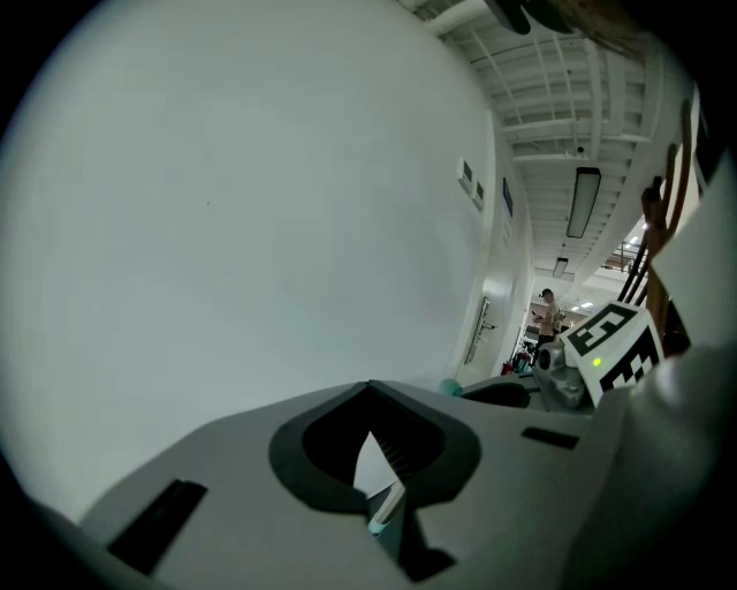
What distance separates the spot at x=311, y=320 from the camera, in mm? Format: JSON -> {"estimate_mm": 241}
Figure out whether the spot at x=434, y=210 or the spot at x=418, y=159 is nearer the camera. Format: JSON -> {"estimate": "spot at x=418, y=159"}
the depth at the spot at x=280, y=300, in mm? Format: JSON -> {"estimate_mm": 209}
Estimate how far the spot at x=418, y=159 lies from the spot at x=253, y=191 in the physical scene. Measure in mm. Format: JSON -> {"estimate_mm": 328}
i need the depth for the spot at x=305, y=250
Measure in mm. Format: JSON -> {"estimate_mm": 217}
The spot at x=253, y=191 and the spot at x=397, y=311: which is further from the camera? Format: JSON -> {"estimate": "spot at x=397, y=311"}
